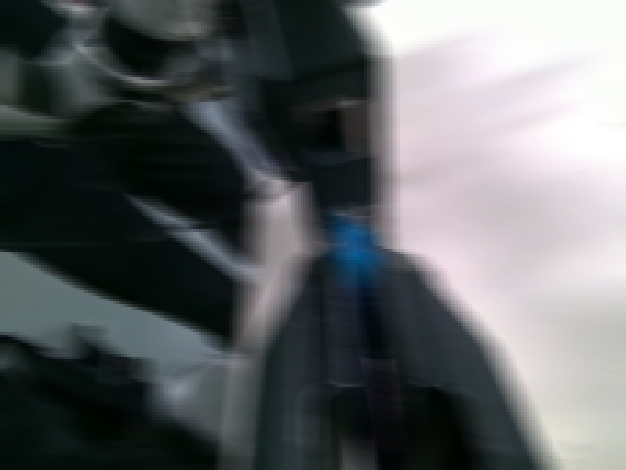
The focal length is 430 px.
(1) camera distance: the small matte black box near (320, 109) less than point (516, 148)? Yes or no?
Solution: yes
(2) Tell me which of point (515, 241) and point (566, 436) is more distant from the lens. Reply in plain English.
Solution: Between point (566, 436) and point (515, 241), the one that lies farther from the camera is point (515, 241).
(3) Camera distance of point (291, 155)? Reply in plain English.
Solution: Point (291, 155) lies at roughly 9.3 cm from the camera.
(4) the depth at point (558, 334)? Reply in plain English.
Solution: Point (558, 334) appears at a camera distance of 18.2 cm.
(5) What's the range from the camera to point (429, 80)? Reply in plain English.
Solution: Point (429, 80) has a depth from the camera of 34.7 cm.
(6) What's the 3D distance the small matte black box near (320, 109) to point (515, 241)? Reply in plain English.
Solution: The straight-line distance between the small matte black box near (320, 109) and point (515, 241) is 17.3 cm.
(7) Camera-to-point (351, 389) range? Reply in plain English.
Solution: The range from the camera to point (351, 389) is 5.8 cm.
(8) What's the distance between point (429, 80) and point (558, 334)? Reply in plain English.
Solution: Going straight from point (429, 80) to point (558, 334) covers 23.5 cm.
